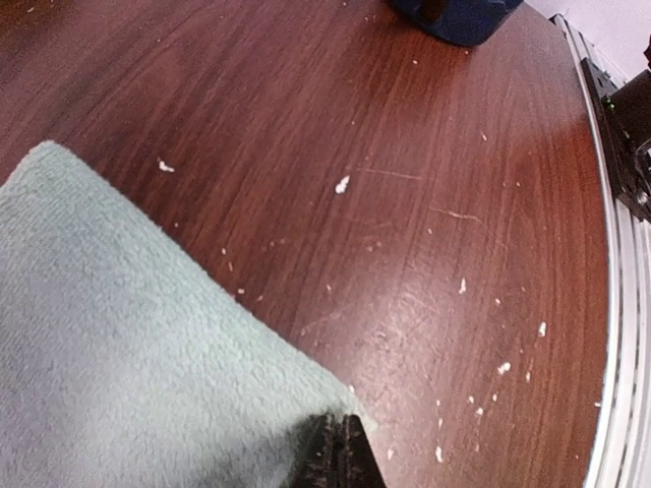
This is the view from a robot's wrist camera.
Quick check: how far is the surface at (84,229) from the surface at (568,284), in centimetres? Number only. 21.9
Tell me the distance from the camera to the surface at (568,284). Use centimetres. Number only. 15.7
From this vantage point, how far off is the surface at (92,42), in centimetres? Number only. 11.9
